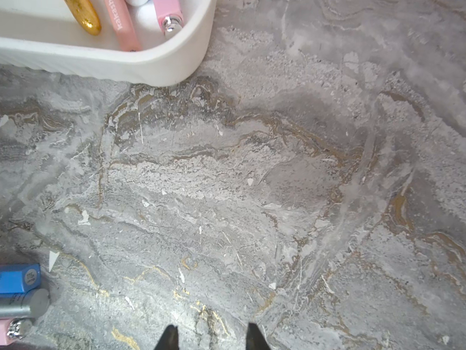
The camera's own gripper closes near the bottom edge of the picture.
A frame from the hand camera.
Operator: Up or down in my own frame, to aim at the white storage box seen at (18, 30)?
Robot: up
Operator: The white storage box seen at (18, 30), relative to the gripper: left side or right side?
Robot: left
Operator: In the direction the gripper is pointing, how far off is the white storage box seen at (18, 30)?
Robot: 7.9 in
